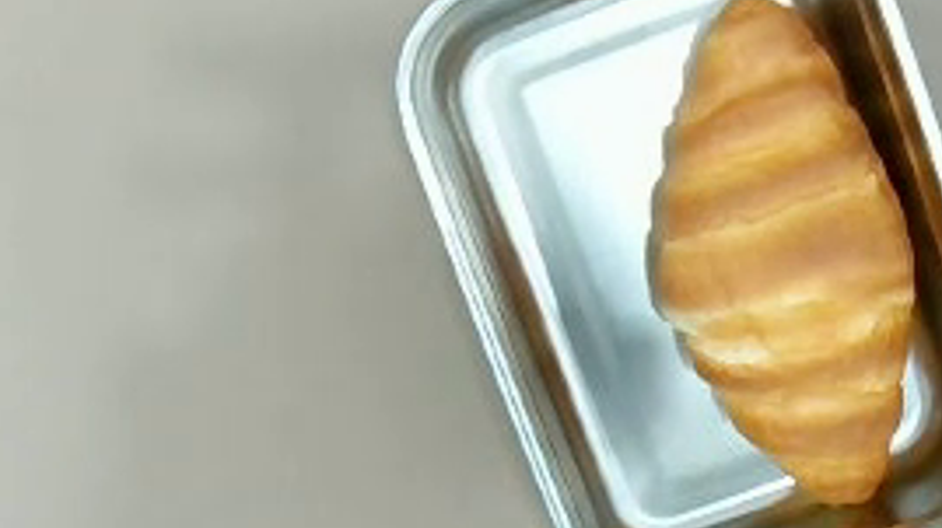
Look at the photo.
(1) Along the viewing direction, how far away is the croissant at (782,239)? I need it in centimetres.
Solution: It's about 32.8 cm away.
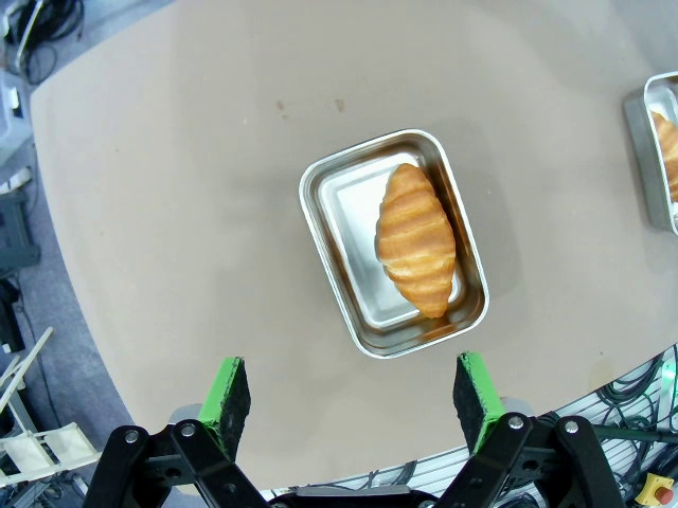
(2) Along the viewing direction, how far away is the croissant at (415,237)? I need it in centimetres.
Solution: It's about 32.8 cm away.
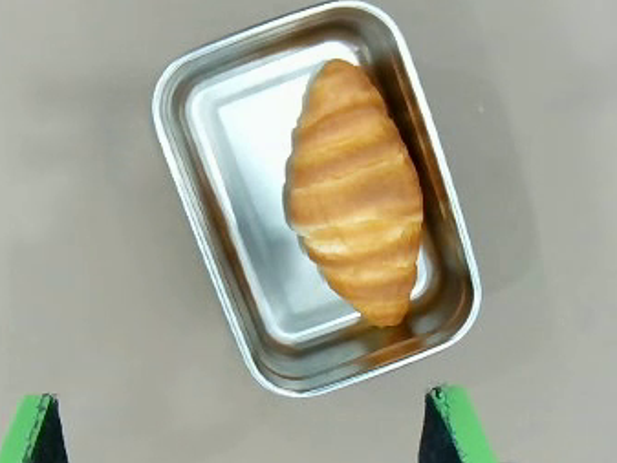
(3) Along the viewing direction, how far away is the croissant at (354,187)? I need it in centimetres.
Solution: It's about 32.8 cm away.
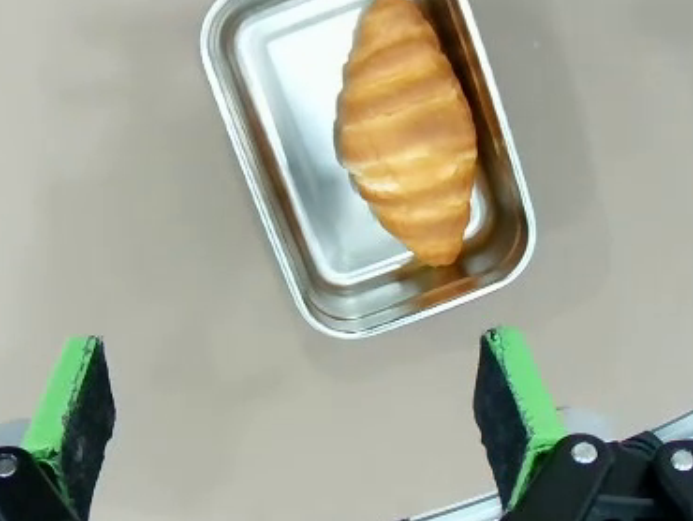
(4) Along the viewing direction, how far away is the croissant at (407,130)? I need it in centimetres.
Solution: It's about 32.7 cm away.
